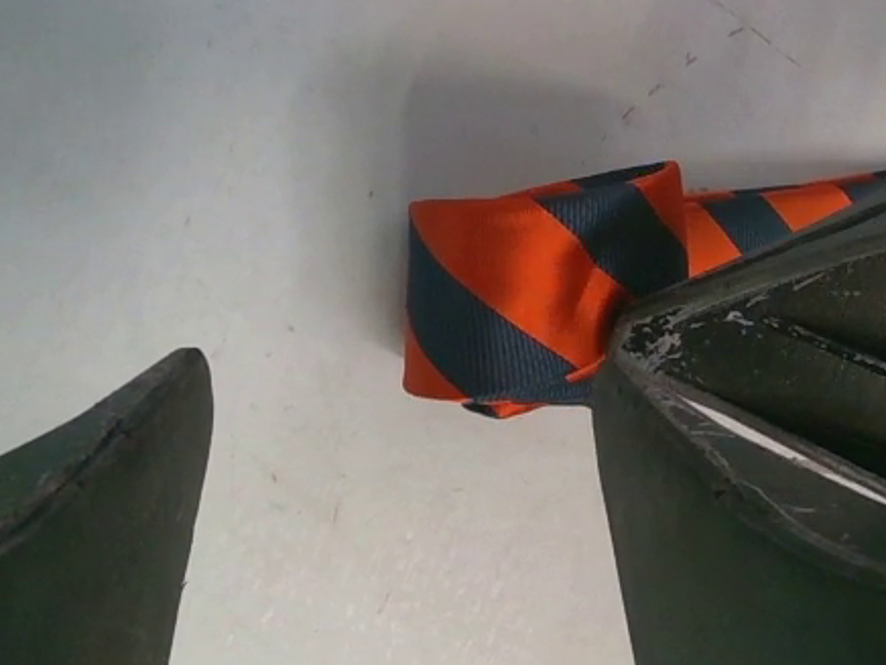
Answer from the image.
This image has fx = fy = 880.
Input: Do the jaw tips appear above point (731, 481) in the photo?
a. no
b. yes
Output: b
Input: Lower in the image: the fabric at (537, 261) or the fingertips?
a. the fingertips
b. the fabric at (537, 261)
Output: a
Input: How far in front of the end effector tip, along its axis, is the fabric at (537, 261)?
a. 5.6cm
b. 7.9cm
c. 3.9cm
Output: c
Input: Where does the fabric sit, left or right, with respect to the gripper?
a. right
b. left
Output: a
